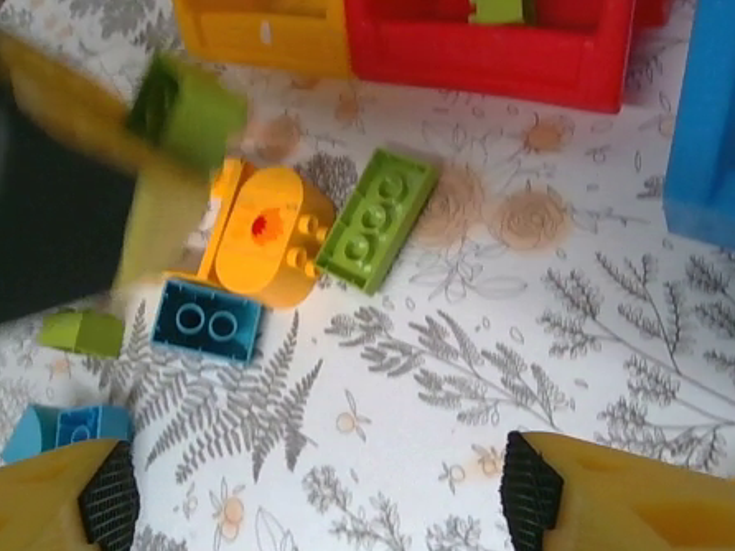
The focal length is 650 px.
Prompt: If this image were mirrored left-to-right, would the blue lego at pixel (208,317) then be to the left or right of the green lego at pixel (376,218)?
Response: right

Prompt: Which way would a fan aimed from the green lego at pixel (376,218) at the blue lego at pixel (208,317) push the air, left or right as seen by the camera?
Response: left

